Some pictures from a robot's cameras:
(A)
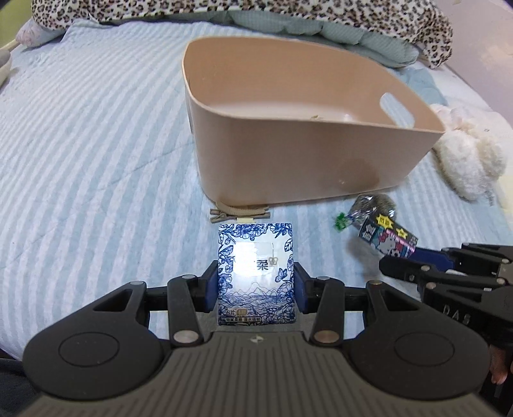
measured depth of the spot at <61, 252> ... 17 cm
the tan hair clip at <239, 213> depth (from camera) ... 23 cm
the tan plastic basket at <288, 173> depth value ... 20 cm
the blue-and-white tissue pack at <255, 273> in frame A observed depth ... 13 cm
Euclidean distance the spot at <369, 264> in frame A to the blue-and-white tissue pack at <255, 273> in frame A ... 16 cm
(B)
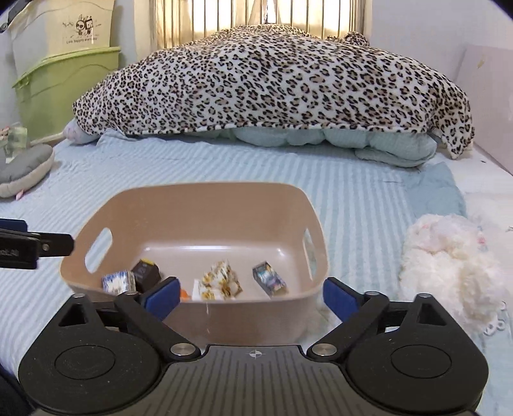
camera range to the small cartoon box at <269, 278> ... 32 cm
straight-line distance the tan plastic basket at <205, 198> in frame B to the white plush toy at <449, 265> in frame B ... 36 cm
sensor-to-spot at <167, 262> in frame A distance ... 19 cm
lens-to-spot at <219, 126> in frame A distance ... 15 cm
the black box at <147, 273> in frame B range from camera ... 31 cm
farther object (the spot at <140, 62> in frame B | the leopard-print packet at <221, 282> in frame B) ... the spot at <140, 62> in frame B
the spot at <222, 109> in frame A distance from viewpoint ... 32 cm
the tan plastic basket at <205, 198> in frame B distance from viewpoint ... 35 cm
